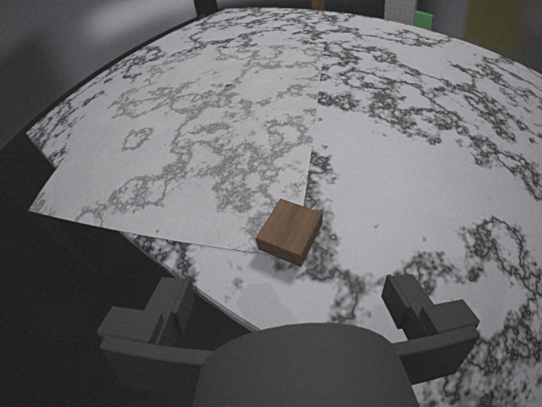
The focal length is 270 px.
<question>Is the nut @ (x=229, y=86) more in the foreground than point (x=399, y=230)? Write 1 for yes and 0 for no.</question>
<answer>0</answer>
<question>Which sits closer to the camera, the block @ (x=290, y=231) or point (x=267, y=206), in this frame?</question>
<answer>The block @ (x=290, y=231).</answer>
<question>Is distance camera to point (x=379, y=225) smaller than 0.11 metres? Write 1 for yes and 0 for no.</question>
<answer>0</answer>
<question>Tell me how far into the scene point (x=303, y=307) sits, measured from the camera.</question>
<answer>Roughly 0.153 metres.</answer>
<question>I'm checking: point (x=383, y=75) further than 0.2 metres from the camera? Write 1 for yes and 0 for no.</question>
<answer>1</answer>
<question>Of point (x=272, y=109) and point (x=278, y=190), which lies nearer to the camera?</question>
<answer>Point (x=278, y=190).</answer>
